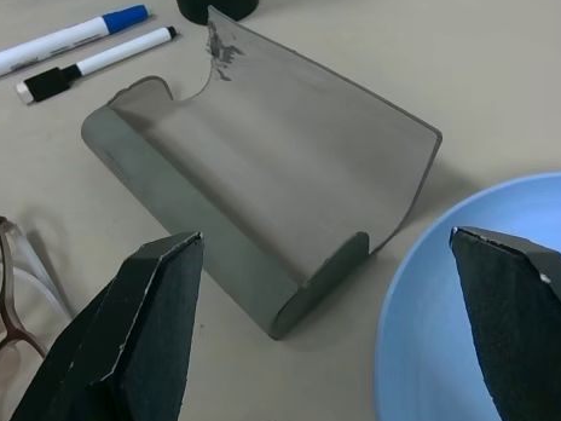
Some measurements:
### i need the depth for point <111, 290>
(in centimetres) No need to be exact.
7 cm

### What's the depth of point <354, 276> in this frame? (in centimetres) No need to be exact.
21 cm

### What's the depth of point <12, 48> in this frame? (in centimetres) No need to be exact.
31 cm

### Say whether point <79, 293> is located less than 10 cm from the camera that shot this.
nope

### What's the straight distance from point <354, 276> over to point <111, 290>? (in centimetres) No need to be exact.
15 cm

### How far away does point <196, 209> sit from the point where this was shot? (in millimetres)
220 mm

